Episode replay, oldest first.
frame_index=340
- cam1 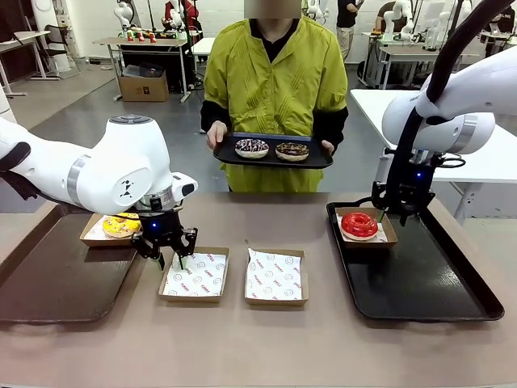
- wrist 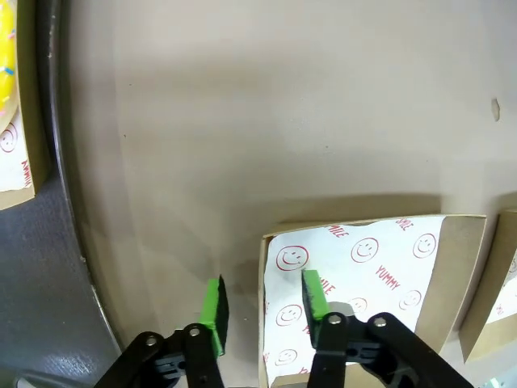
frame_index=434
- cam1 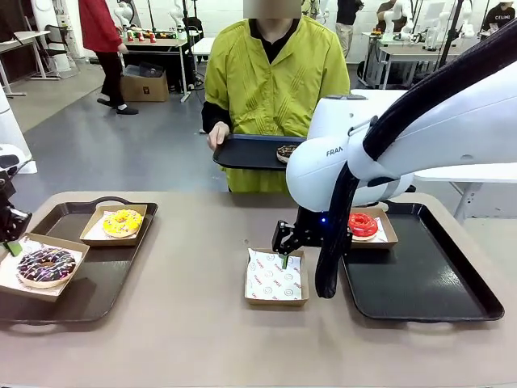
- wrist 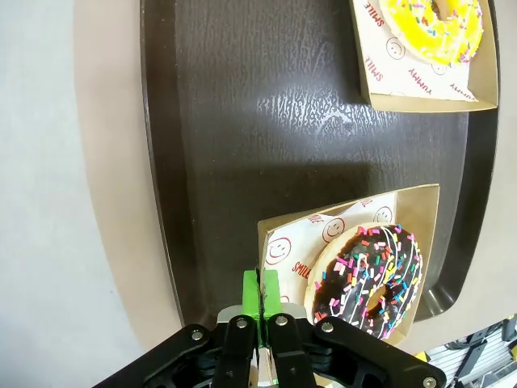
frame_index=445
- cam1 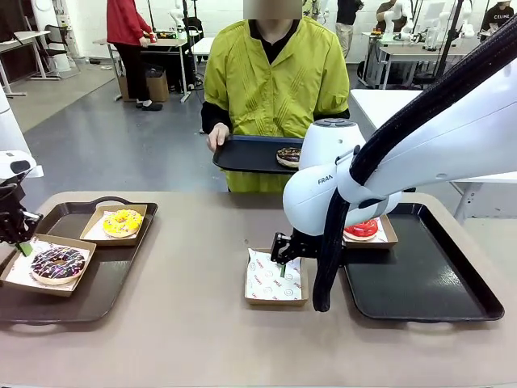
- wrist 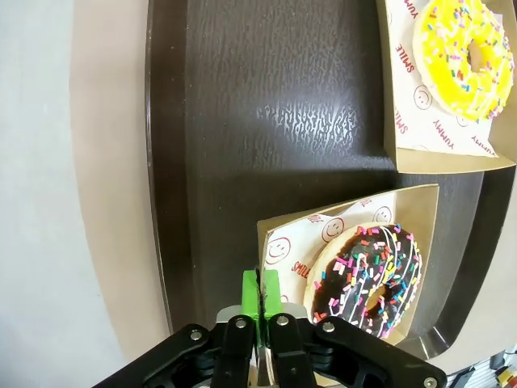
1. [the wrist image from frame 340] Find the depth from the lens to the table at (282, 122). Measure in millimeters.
That's 141 mm.
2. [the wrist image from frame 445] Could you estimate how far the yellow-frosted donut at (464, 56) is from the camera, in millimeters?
Close to 137 mm.
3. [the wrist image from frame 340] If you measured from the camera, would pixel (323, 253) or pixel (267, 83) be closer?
Pixel (267, 83), I think.
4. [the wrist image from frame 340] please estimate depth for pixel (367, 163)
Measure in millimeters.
Roughly 150 mm from the viewpoint.
